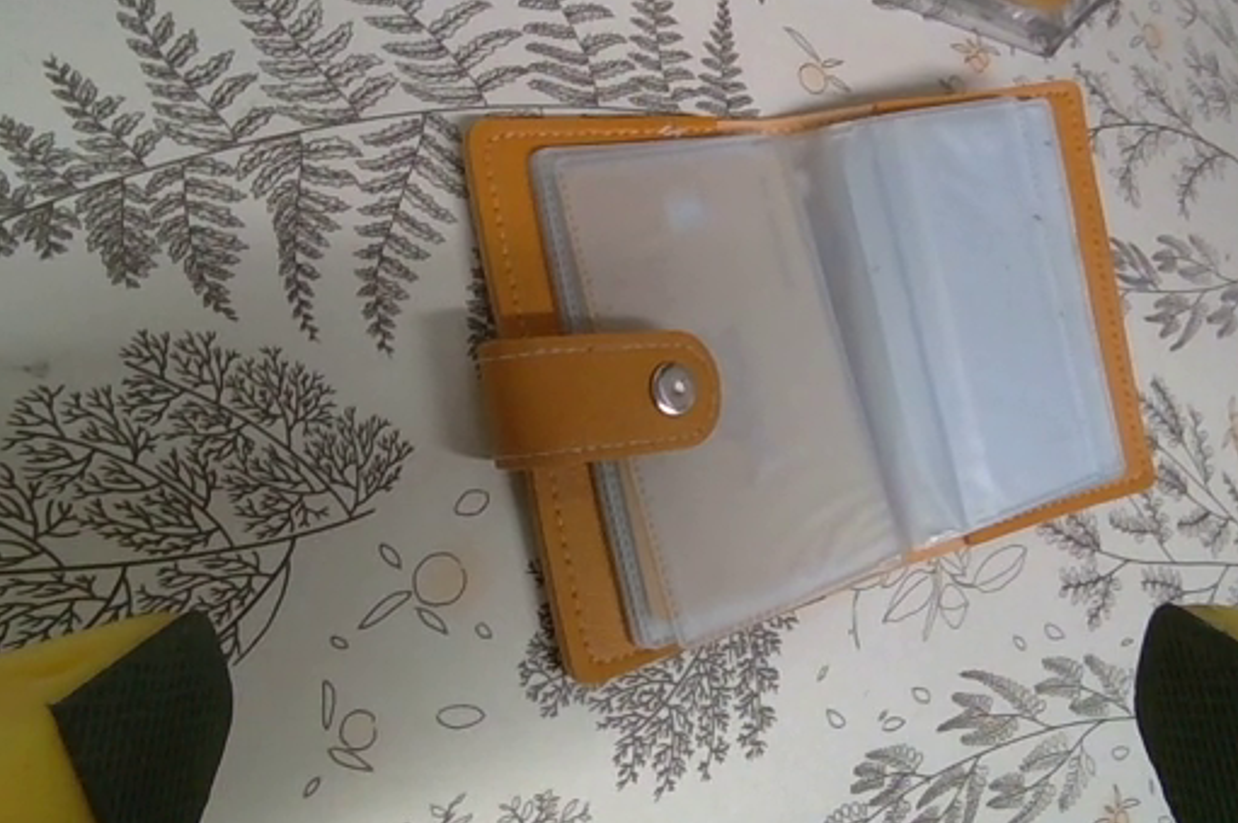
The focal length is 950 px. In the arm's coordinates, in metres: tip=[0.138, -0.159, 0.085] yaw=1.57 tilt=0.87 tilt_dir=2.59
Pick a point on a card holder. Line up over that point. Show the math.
Card holder: pixel (800, 371)
Spot straight below the gripper: (433, 620)
Offset right in the picture ≈ 0.070 m
Offset up in the picture ≈ 0.046 m
Picture right, in the arm's axes = (cos(yaw), sin(yaw)) = (cos(1.57), sin(1.57)) = (0.001, 1.000)
Picture up, in the arm's axes = (-sin(yaw), cos(yaw)) = (-1.000, 0.001)
Move = offset right × picture right + offset up × picture up = 0.070 × (0.001, 1.000) + 0.046 × (-1.000, 0.001) = (-0.046, 0.070) m
Goal = tip + move = (0.138, -0.159) + (-0.046, 0.070) = (0.092, -0.089) m
Distance to move = √((-0.046)² + 0.070²) = 0.084 m
Lined up before moving (within 0.02 m)? 0.084 ≥ 0.02, so no
